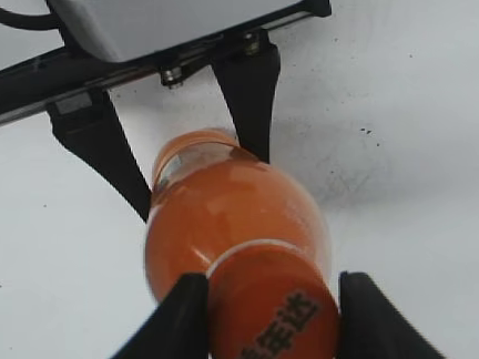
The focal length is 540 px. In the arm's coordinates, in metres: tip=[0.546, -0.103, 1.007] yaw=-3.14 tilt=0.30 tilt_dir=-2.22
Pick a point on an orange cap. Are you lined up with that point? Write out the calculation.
Orange cap: at (273, 331)
Where the gripper would land: (275, 320)
Gap right in the image ≈ -0.004 m
Gap up in the image ≈ 0.004 m
Image right, in the arm's axes = (cos(yaw), sin(yaw)) = (cos(-3.14), sin(-3.14)) = (-1.000, -0.002)
Image up, in the arm's axes = (-sin(yaw), cos(yaw)) = (0.002, -1.000)
Move = gap right × image right + gap up × image up = -0.004 × (-1.000, -0.002) + 0.004 × (0.002, -1.000) = (0.004, -0.004) m
Target = tip + move = (0.546, -0.103) + (0.004, -0.004) = (0.550, -0.107) m
Distance to move = √(0.004² + (-0.004)²) = 0.006 m
Lined up (within 0.02 m)? 0.006 < 0.02, so yes
